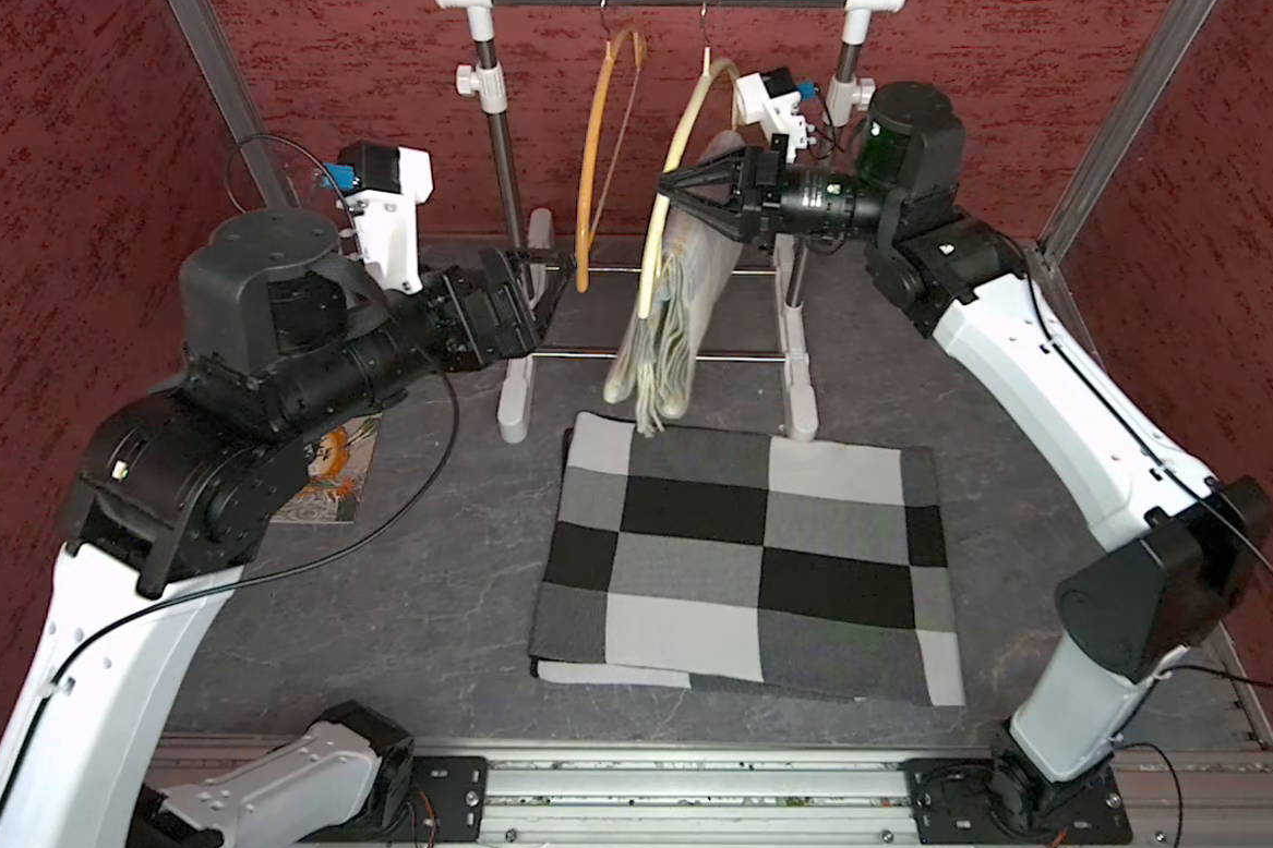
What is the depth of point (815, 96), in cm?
66.1
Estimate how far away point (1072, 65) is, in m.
1.03
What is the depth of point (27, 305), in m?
0.72
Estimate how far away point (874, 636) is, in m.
0.85
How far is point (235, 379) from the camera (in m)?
0.38
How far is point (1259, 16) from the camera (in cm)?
86.8
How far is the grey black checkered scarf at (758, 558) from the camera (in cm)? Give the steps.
True span ≈ 29.7 cm
Endpoints: (749, 685), (767, 432)
Span in pixels = √((767 - 749)² + (685 - 432)²) = 254 px
Focal length ≈ 790 px
Depth = focal length × true span / span in pixels = 790 × 29.7 / 254 = 92.4 cm
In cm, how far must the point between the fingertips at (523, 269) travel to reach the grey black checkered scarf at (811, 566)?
54.1
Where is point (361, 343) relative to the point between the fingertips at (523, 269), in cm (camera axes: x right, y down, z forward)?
-7.0, 4.8, -12.4
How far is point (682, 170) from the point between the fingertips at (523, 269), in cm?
17.5
